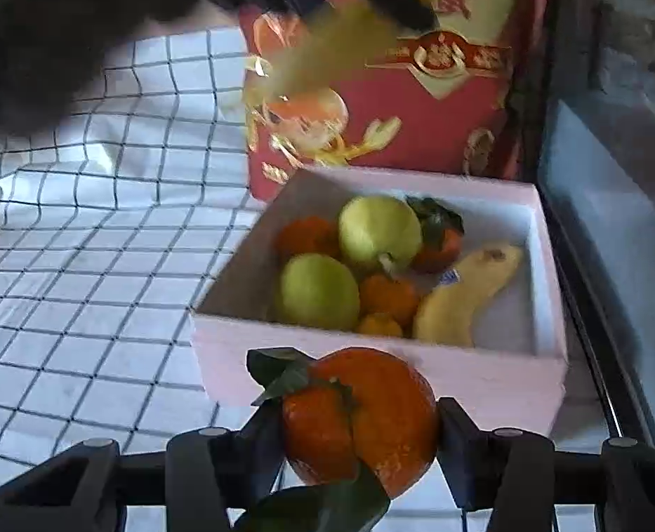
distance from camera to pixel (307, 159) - 44.9cm
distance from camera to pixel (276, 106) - 44.3cm
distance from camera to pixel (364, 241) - 35.0cm
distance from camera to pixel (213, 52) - 51.2cm
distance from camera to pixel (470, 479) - 9.4cm
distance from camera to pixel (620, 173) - 28.1cm
